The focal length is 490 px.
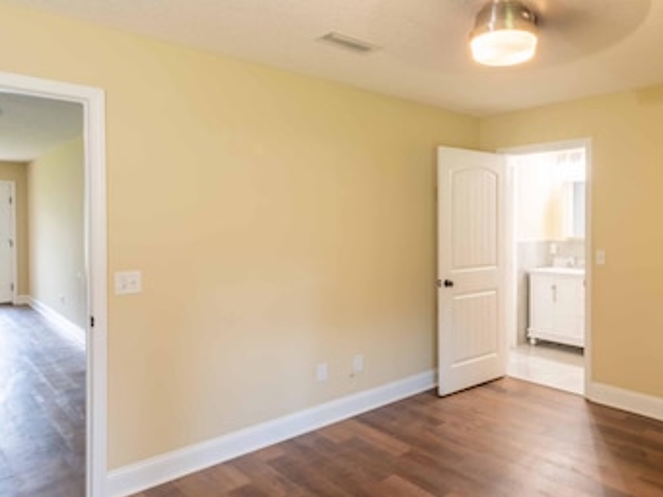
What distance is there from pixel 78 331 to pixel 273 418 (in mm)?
4307

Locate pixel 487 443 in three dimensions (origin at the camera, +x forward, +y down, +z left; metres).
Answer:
(3.13, 1.28, -1.04)

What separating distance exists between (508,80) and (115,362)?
2.98 m

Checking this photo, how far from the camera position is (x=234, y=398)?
3.33 meters

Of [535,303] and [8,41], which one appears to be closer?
[8,41]

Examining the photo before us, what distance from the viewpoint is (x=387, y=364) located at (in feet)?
13.2

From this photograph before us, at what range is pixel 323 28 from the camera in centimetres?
258

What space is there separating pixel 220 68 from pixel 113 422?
2.09 meters

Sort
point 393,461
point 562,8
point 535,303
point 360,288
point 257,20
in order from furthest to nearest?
point 535,303 → point 360,288 → point 393,461 → point 257,20 → point 562,8

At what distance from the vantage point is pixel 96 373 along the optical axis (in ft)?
9.50

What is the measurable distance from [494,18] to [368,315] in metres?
2.56

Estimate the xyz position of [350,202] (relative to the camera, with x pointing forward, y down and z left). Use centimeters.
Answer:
(376, -35, -18)

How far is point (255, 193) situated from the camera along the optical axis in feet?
10.9

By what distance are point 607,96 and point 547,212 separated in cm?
247

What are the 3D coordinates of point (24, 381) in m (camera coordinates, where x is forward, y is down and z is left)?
(5.16, 1.18, 2.66)

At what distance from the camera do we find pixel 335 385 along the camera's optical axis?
3743 mm

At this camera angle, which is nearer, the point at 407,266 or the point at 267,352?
the point at 267,352

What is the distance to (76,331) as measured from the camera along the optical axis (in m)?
6.93

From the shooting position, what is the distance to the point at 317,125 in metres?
3.55

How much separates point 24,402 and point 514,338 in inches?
181

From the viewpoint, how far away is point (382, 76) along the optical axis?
3385 mm

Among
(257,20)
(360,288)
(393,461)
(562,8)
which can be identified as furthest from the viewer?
(360,288)

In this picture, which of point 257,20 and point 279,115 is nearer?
point 257,20
